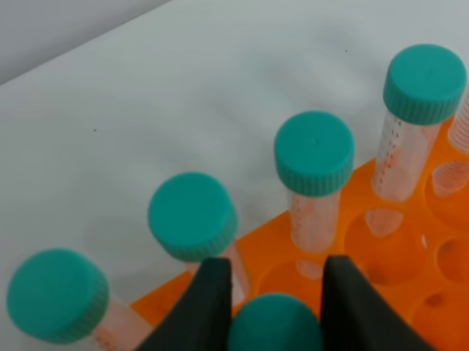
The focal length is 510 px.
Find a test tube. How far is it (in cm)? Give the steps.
Location: (275, 335)
Opposite edges: (230, 331), (320, 331)
Size in pixels = 320 - 230 = 90 px
True size ~ 1.9 cm
Distance from the camera = focal length * true size / size in pixels = 510 * 1.9 / 90 = 10.8 cm
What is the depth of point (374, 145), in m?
0.28
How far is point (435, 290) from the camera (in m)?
0.18
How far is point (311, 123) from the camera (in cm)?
14.2
